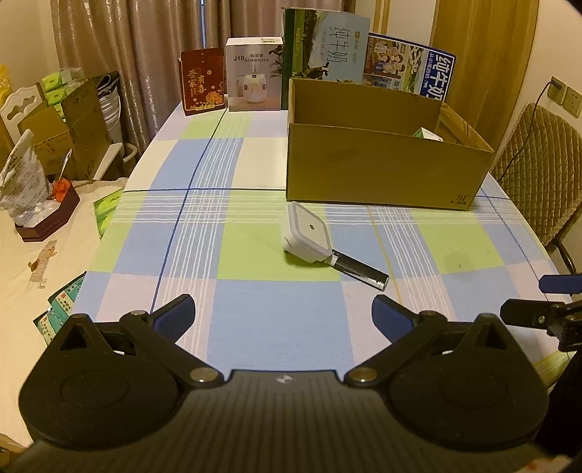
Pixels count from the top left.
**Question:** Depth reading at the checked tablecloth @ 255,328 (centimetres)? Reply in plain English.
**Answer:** Approximately 27.2 cm.

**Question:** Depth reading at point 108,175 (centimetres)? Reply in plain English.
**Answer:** Looks like 109.5 cm.

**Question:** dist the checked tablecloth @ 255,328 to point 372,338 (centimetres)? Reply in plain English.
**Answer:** approx 12.6 cm

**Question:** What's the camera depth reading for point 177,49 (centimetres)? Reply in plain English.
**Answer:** Somewhere near 119.0 cm.

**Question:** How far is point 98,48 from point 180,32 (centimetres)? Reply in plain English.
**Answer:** I get 56.9 cm.

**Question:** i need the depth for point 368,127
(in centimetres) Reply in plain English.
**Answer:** Roughly 52.6 cm.

